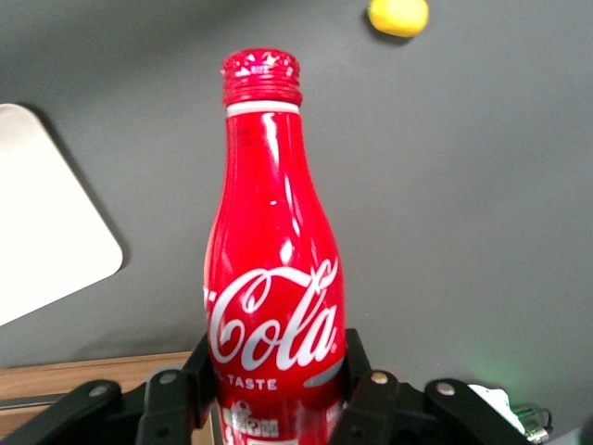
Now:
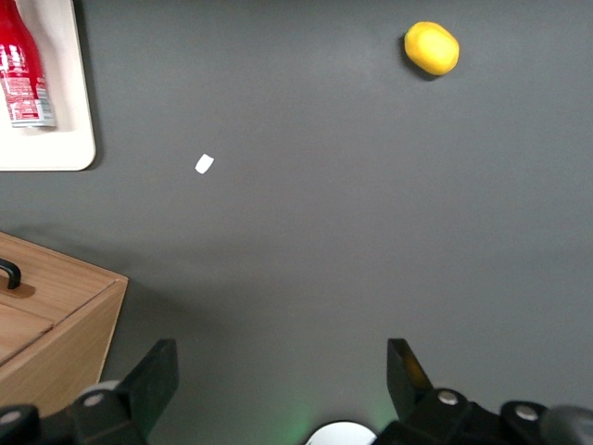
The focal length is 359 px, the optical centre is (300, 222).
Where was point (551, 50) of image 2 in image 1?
out of view
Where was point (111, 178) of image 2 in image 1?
[146, 267]
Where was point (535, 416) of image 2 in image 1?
on the gripper
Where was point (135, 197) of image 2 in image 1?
[176, 274]
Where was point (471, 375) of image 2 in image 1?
[550, 296]
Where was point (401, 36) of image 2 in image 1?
[365, 14]
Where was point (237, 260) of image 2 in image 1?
hidden
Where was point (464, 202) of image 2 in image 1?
[483, 143]
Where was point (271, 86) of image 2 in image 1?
hidden
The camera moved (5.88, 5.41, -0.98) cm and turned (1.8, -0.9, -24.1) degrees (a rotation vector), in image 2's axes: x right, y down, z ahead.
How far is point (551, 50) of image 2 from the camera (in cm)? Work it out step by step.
Match in image 1: out of view, so can't triangulate
Depth by eye ≈ 51.6 cm
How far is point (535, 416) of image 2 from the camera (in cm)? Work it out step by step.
Match in image 1: it moves with the camera, so can't triangulate
Depth by eye ≈ 8.6 cm
